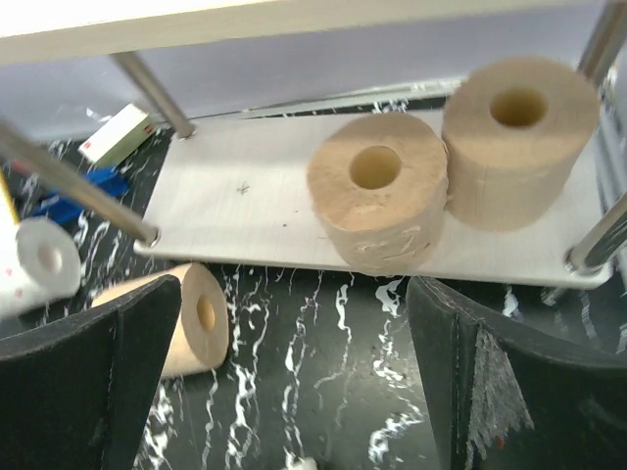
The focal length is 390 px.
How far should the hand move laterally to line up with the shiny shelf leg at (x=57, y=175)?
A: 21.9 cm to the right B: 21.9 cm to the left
B
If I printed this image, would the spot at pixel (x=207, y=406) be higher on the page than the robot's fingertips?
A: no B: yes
A
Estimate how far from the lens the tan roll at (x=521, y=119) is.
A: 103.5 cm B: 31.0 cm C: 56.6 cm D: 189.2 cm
B
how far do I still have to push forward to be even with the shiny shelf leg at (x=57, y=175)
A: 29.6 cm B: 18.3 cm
B
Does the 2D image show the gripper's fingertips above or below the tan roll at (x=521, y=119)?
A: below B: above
A
